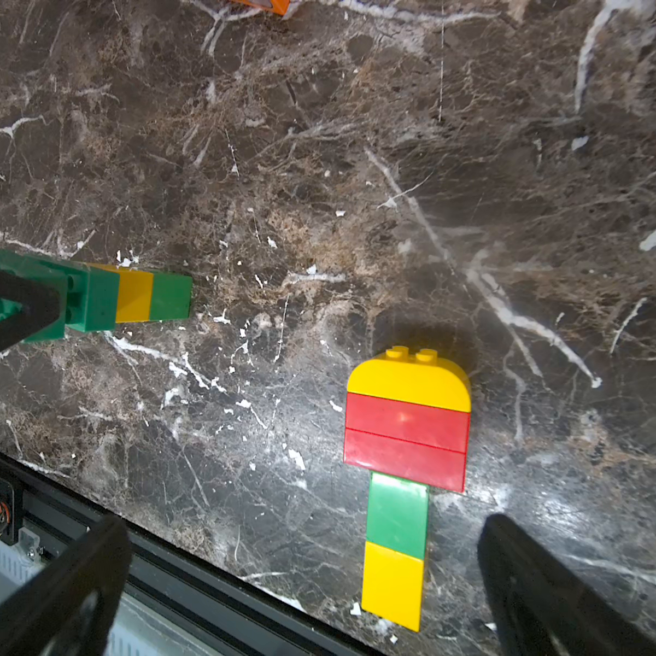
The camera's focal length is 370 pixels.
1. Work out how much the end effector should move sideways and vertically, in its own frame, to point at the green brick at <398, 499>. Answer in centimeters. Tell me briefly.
Go 4.9 cm to the right and 7.8 cm down.
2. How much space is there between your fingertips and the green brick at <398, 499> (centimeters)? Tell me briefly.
Approximately 11.9 cm.
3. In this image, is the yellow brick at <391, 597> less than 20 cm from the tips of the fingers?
Yes.
